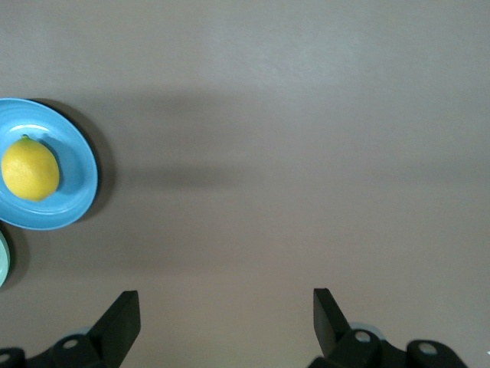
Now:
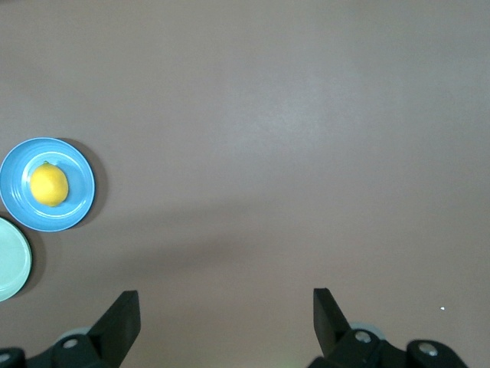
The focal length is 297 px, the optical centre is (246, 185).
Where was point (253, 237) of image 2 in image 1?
[300, 257]
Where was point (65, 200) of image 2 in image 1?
[56, 190]
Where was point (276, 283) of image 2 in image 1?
hidden
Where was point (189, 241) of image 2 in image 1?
[219, 254]
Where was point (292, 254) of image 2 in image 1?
[343, 280]
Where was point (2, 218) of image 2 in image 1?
out of view
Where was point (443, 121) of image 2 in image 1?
out of view
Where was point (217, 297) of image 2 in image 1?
[244, 315]
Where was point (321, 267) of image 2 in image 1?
[372, 295]
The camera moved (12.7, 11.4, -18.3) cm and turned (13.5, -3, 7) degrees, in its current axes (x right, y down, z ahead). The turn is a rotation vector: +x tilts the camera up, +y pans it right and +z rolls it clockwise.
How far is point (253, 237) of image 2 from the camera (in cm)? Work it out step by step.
Match in image 1: (300, 257)
Lens distortion: small
Without the rotation = (300, 257) rotated by (-13.5, 3, -7) degrees = (336, 329)
Disparity in y = 329 − 237 = 92 px
Pixels from centre = 329 − 185 = 144 px
Depth = (focal length × move down − pixels from centre × move ahead) / disparity = (297 × 11.4 − 144 × (-18.3)) / 92 = (3385.8 − (-2635.2)) / 92 = 6021 / 92 = 65.4 cm
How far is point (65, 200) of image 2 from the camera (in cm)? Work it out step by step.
Match in image 1: (56, 190)
Lens distortion: small
Without the rotation = (56, 190) rotated by (-13.5, 3, -7) degrees = (76, 283)
Disparity in y = 283 − 200 = 83 px
Pixels from centre = 283 − 185 = 98 px
Depth = (focal length × move down − pixels from centre × move ahead) / disparity = (297 × 11.4 − 98 × (-18.3)) / 83 = (3385.8 − (-1793.4)) / 83 = 5179.2 / 83 = 62.4 cm
